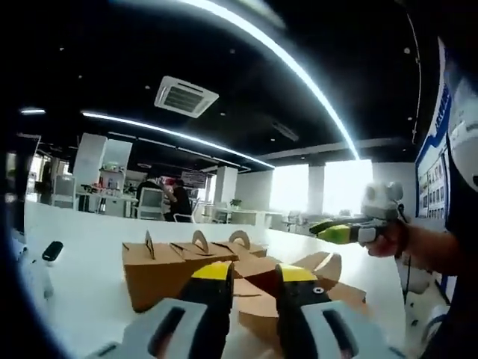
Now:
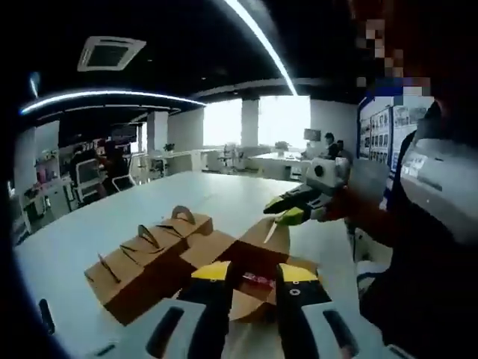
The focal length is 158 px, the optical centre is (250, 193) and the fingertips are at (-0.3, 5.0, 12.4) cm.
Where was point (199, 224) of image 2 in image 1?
[253, 250]
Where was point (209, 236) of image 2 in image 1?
[260, 258]
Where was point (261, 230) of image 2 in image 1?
[313, 260]
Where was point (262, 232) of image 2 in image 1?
[314, 262]
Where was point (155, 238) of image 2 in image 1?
[208, 246]
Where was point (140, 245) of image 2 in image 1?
[189, 247]
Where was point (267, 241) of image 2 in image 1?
[318, 269]
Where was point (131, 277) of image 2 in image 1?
[168, 261]
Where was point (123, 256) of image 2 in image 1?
[169, 248]
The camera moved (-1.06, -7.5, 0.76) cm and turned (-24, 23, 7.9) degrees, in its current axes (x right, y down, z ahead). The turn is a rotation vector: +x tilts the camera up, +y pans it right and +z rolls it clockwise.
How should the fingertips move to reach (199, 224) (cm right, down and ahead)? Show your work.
Match in image 1: (253, 250)
Lens distortion: small
Without the rotation = (253, 250) rotated by (24, -23, -7.9) degrees = (191, 186)
Shift in y = 186 - 224 = -38 px
Pixels from centre = 186 - 193 = -7 px
Depth = (focal length * move down - pixels from centre * move ahead) / shift = (158 * (-7.5) - (-7) * 0.76) / (-38) = (-1185 - (-5.32)) / (-38) = -1179.68 / (-38) = 31.0 cm
Right of the camera: about -10.8 cm
Down from the camera: about 6.3 cm
From the fingertips = (right, down, depth) - fingertips = (-10.8, 6.3, 31.0) - (-0.3, 5.0, 12.4) = (-10.5, 1.3, 18.6) cm
Between the fingers? no
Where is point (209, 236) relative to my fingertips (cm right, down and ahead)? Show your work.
Match in image 1: (260, 258)
Lens distortion: small
Without the rotation = (260, 258) rotated by (24, -23, -7.9) degrees = (200, 192)
Shift in y = 192 - 236 = -44 px
Pixels from centre = 192 - 193 = -1 px
Depth = (focal length * move down - pixels from centre * move ahead) / shift = (158 * (-7.5) - (-1) * 0.76) / (-44) = (-1185 - (-0.76)) / (-44) = -1184.24 / (-44) = 26.9 cm
Right of the camera: about -7.4 cm
Down from the camera: about 7.8 cm
From the fingertips = (right, down, depth) - fingertips = (-7.4, 7.8, 26.9) - (-0.3, 5.0, 12.4) = (-7.1, 2.8, 14.5) cm
Between the fingers? no
